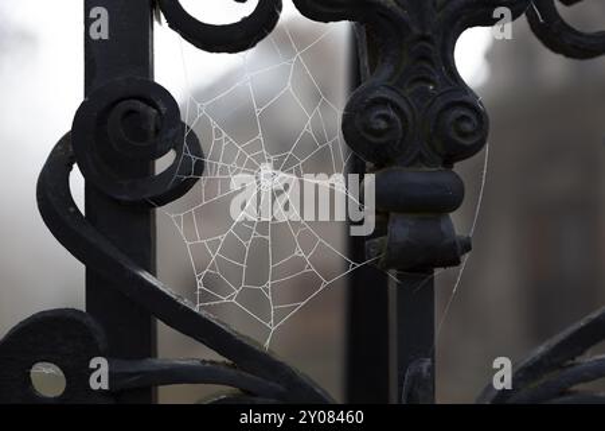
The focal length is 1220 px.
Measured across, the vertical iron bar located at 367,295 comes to 2.3 centimetres.
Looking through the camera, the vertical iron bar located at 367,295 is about 73.4 centimetres away.
